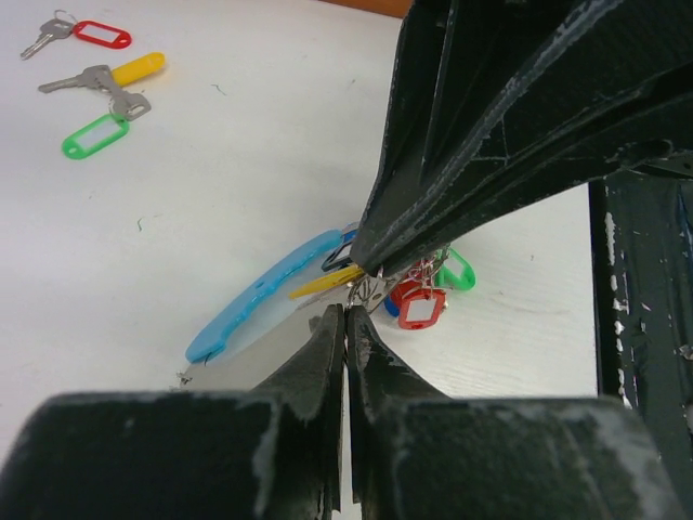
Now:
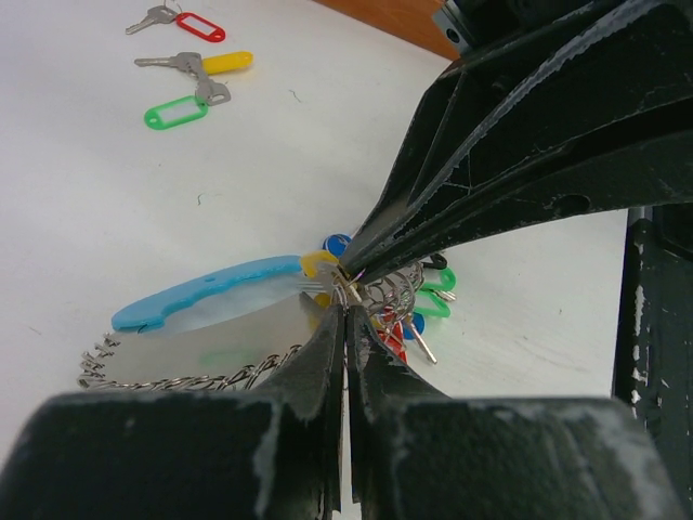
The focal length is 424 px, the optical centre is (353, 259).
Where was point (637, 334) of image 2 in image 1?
[612, 263]
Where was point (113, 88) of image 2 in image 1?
[20, 123]
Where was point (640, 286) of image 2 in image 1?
[608, 213]
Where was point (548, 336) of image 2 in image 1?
[524, 286]
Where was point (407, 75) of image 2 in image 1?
[334, 40]
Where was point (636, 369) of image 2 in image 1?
[615, 300]
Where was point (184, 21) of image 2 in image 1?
[83, 31]
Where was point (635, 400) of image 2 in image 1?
[619, 331]
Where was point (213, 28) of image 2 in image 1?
[117, 33]
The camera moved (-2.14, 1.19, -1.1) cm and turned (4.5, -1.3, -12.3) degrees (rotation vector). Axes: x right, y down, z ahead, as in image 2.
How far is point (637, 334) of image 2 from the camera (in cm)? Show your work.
Same point in image 1: (612, 263)
Lens distortion: small
Without the rotation = (612, 263) rotated by (-4.5, 1.3, 12.3) degrees = (617, 354)
Disparity in x = 617 − 637 = -20 px
Pixels from centre = 617 − 353 = 264 px
Depth = (focal length × move right − pixels from centre × move ahead) / disparity = (424 × (-2.14) − 264 × (-1.1)) / (-20) = (-907.36 − (-290.4)) / (-20) = -616.96 / (-20) = 30.8 cm
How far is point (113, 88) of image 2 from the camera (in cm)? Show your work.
Same point in image 1: (20, 123)
Lens distortion: small
Without the rotation = (20, 123) rotated by (-4.5, 1.3, 12.3) degrees = (75, 97)
Disparity in x = 75 − 113 = -38 px
Pixels from centre = 75 − 353 = -278 px
Depth = (focal length × move right − pixels from centre × move ahead) / disparity = (424 × (-2.14) − (-278) × (-1.1)) / (-38) = (-907.36 − 305.8) / (-38) = -1213.16 / (-38) = 31.9 cm
